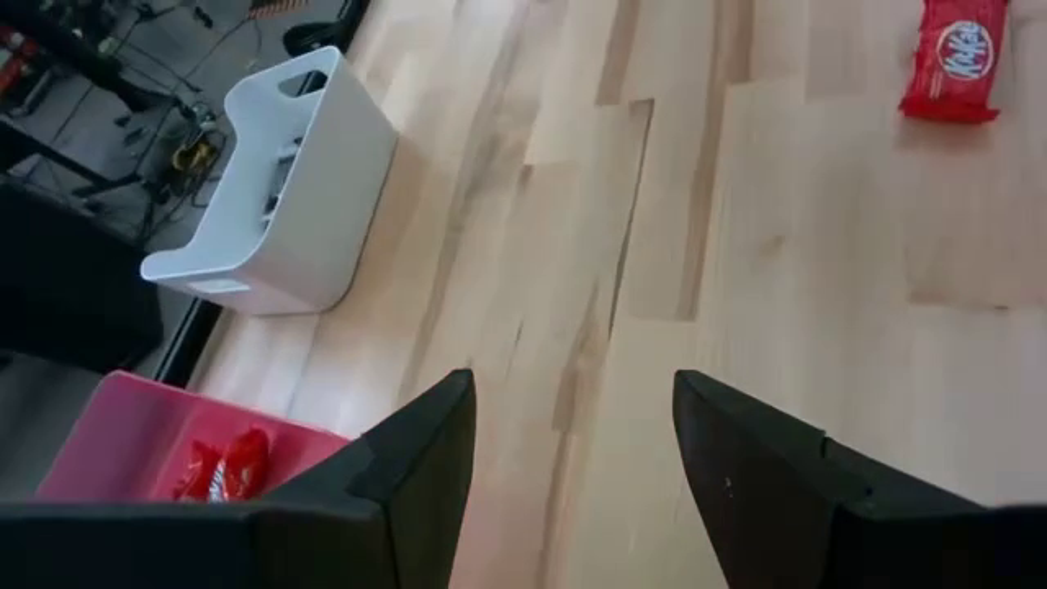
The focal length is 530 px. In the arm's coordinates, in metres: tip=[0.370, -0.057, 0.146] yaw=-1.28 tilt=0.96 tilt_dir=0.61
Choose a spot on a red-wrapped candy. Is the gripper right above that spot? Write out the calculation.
Red-wrapped candy: at (961, 26)
Going straight down, the gripper lands at: (694, 509)
Offset right in the picture ≈ 0.162 m
Offset up in the picture ≈ 0.203 m
Picture right, in the arm's axes = (cos(yaw), sin(yaw)) = (cos(-1.28), sin(-1.28)) = (0.287, -0.958)
Picture up, in the arm's axes = (-sin(yaw), cos(yaw)) = (0.958, 0.287)
Move = offset right · picture right + offset up · picture up = 0.162 · (0.287, -0.958) + 0.203 · (0.958, 0.287) = (0.241, -0.097) m
Goal = tip + move = (0.370, -0.057) + (0.241, -0.097) = (0.611, -0.154) m
Length of the move = √(0.241² + (-0.097)²) = 0.260 m
Lined up (within 0.02 m)? 0.260 ≥ 0.02, so no
